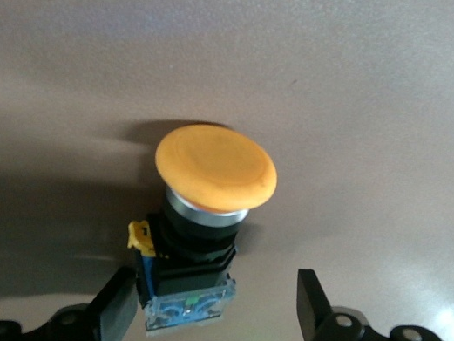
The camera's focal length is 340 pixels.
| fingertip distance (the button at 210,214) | 8.0 centimetres |
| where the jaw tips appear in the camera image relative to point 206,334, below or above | above |
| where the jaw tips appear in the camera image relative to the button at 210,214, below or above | below |
